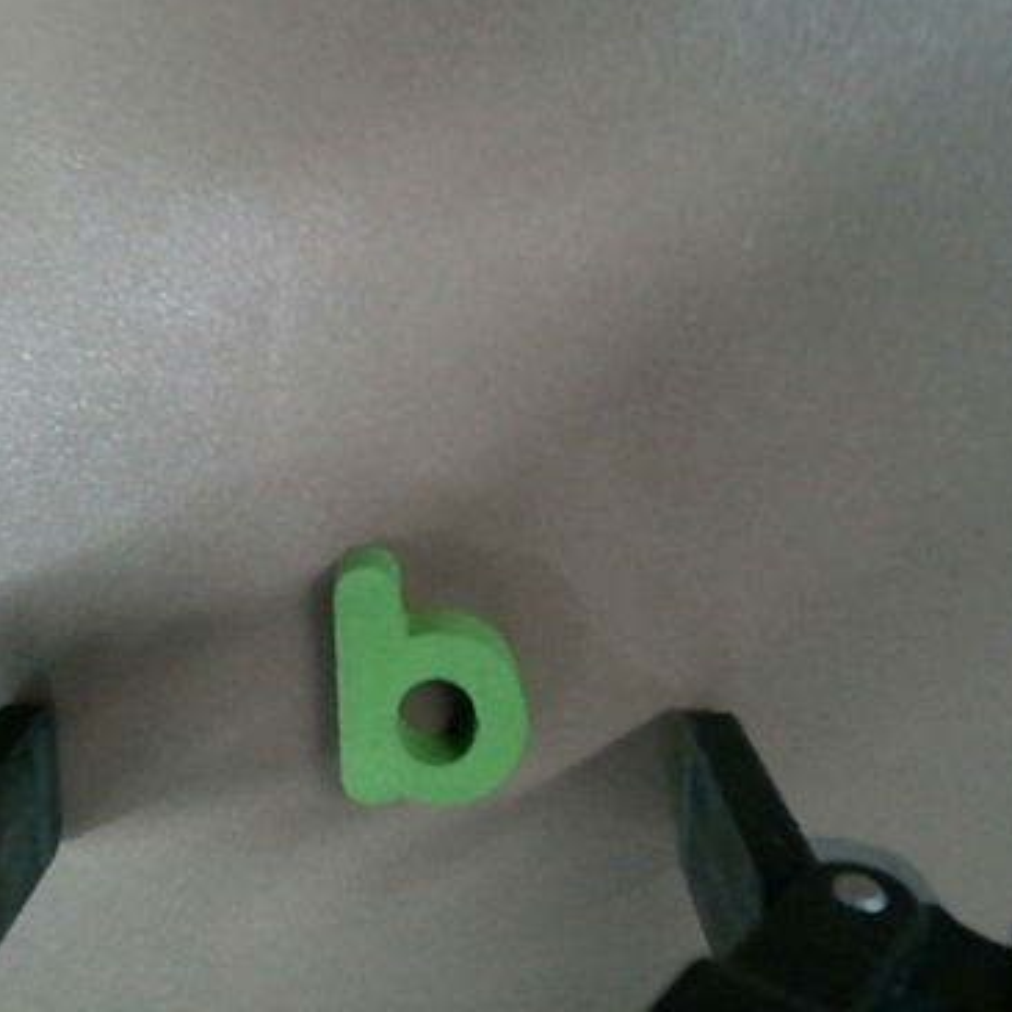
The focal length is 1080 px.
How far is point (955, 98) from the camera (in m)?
0.13
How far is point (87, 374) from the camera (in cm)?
13.1
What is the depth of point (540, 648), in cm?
13.8
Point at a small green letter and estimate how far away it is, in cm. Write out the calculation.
Pixel: (391, 651)
Edge pixels: (338, 676), (518, 676)
Apparent size = 518 − 338 = 180 px
Physical size ≈ 2.2 cm
Depth = focal length × physical size ÷ apparent size = 1080 × 2.2 ÷ 180 = 13.2 cm
